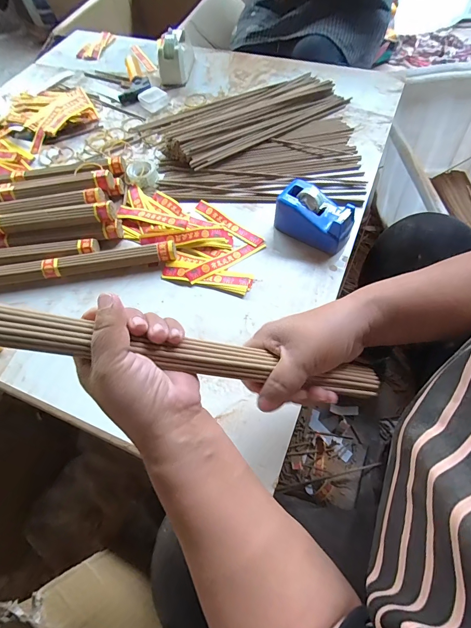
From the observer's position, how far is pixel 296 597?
0.687ft

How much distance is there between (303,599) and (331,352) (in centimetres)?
16.0

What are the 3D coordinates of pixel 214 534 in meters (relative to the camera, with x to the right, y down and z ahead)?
(-0.014, 0.144, 0.216)

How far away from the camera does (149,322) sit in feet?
0.792

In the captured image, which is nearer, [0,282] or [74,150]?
[0,282]

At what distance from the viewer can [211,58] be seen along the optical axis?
0.709 metres

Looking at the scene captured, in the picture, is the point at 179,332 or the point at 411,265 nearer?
the point at 179,332

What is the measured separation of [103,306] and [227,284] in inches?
8.38

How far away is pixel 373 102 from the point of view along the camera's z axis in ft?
1.931

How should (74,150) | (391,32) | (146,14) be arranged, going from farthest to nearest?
(391,32)
(146,14)
(74,150)

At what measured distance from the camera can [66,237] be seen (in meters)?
0.454

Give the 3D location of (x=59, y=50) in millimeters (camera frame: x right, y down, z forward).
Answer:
(-414, -621, 774)

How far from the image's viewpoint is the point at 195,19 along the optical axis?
2.770ft

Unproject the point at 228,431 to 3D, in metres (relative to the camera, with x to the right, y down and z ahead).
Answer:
(-0.008, 0.123, 0.343)

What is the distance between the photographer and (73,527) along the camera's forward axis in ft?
1.952

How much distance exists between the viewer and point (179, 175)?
1.725 feet

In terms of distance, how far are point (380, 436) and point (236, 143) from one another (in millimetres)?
661

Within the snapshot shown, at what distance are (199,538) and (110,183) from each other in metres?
0.471

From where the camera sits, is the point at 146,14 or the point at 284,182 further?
the point at 146,14

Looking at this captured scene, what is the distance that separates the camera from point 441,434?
210 millimetres

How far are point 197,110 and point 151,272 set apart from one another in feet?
1.208

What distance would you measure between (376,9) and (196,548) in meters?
1.155

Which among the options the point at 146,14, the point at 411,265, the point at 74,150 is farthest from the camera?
the point at 146,14
